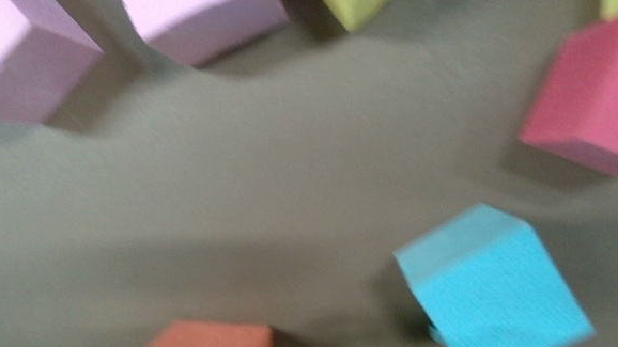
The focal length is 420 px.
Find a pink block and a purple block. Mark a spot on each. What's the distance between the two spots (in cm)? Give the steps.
Pink block: at (26, 52), depth ~ 19.8 cm
Purple block: at (194, 8), depth ~ 18.0 cm
Offset across the image ~ 8.7 cm
Depth offset = 19.8 - 18.0 = 1.8 cm
Total distance = sqrt(offset across the image**2 + depth offset**2) = sqrt(8.7**2 + 1.8**2) = 8.9 cm
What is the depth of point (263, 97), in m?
0.240
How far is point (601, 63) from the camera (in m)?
0.181
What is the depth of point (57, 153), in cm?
25.6
